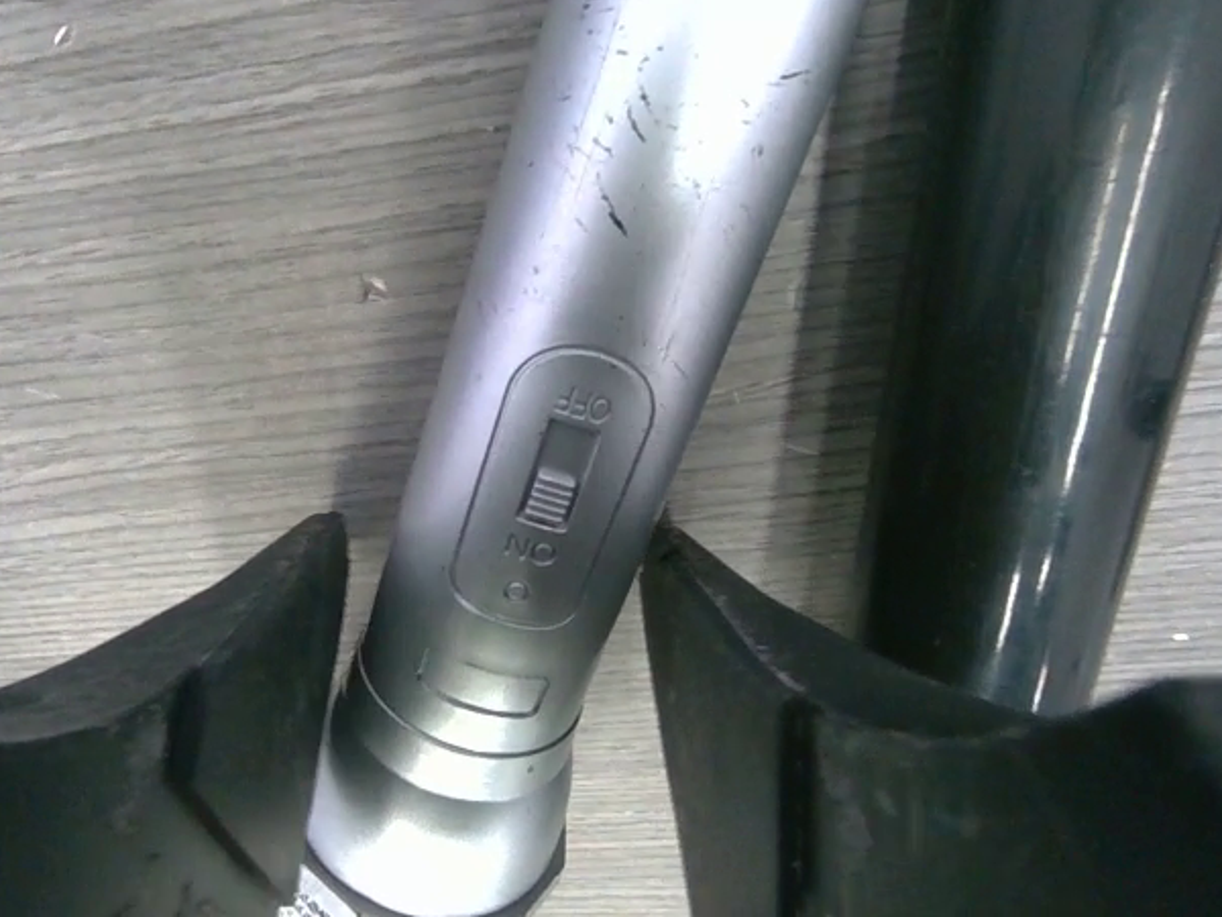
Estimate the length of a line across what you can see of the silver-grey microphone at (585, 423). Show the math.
True size ≈ 3.1 cm
Opposite edges: (442, 372), (680, 457)
Size in pixels = √((680 - 442)² + (457 - 372)²) = 253 px
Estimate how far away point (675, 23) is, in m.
0.084
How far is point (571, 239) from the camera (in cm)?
9.4
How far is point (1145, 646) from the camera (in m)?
0.151
